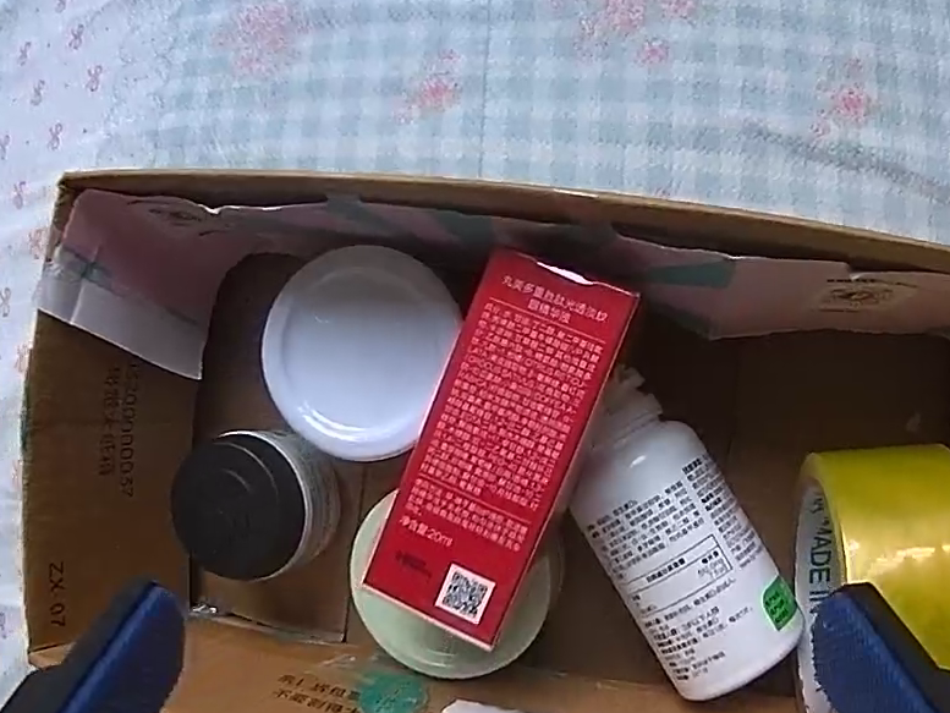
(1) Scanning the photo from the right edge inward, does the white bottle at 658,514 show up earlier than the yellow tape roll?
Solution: No
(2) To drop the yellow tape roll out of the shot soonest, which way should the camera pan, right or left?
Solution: Left
